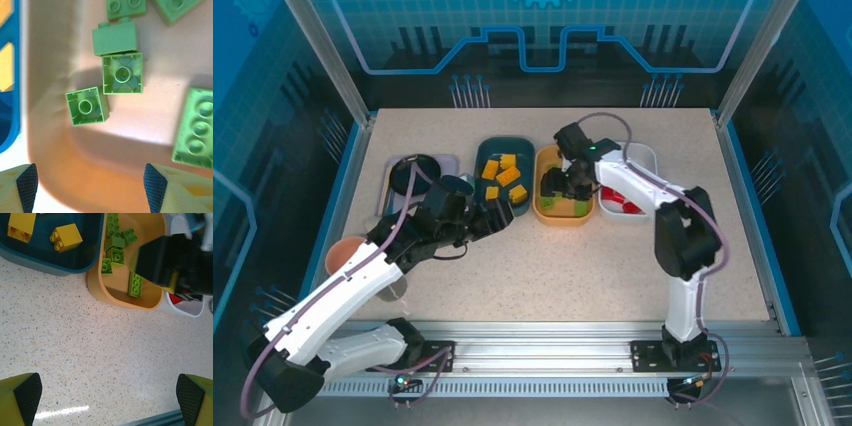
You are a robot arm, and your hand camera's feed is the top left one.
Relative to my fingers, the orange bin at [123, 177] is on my right.
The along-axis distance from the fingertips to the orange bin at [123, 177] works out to 5.3 centimetres.
